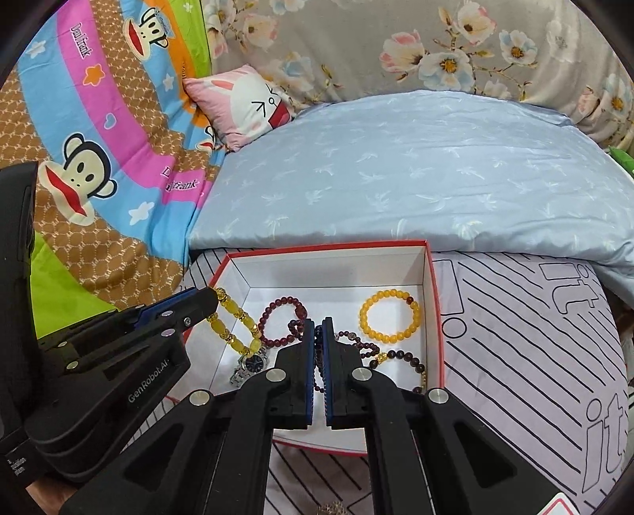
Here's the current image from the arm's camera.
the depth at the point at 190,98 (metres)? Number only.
0.646
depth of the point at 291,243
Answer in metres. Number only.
0.335
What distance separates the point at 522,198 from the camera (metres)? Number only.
0.264
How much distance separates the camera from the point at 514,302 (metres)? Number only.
0.202
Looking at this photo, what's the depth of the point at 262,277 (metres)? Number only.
0.305
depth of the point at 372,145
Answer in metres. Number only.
0.482
